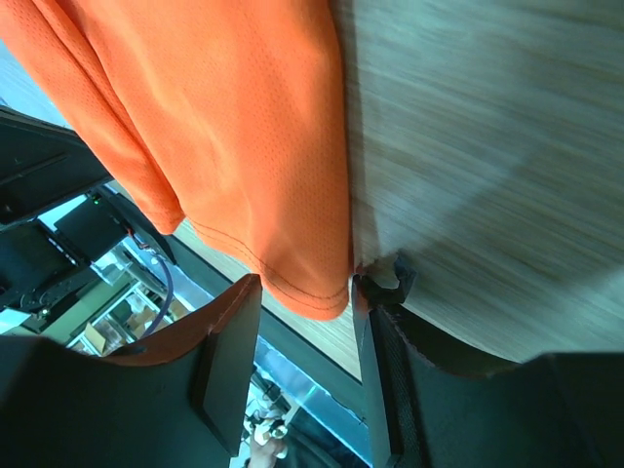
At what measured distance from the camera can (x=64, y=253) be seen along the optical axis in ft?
1.346

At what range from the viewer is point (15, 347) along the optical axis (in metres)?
0.034

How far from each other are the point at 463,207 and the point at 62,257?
1.453 feet

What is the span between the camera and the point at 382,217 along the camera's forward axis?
4.30 inches

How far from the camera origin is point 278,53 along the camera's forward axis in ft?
0.262

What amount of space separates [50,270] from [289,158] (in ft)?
1.319

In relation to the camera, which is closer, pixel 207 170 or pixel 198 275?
pixel 207 170

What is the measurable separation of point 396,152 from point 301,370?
1.158 ft

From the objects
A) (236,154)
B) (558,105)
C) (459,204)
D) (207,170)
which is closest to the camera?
(558,105)

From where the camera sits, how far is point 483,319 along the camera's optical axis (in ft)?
0.366

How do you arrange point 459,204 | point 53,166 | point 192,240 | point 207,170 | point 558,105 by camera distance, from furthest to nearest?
point 192,240 → point 53,166 → point 207,170 → point 459,204 → point 558,105

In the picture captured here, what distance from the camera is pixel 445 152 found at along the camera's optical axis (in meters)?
0.077

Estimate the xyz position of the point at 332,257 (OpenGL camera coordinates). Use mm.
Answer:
(6, -8, -120)

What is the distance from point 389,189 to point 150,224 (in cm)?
36.6

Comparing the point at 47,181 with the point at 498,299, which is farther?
the point at 47,181

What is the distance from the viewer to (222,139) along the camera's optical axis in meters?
0.112

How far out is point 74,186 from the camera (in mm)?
232

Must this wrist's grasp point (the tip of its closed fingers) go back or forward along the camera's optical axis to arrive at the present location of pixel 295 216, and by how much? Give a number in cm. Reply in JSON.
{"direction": "back", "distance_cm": 3.8}

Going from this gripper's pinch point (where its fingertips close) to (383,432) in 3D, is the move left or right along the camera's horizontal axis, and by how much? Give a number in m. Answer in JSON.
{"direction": "right", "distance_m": 0.019}

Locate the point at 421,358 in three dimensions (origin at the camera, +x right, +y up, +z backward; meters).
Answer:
(0.019, -0.022, -0.066)

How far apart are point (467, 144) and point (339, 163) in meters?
0.033

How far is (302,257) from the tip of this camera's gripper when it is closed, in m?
0.027

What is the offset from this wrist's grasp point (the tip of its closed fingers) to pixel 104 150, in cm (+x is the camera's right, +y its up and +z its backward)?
(-9.0, 5.5, -2.0)

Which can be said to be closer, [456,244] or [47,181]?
[456,244]

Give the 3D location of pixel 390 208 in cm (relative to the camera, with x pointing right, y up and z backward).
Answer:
(2.1, 0.7, -10.3)

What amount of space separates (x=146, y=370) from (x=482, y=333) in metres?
0.101

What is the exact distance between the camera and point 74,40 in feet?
0.437
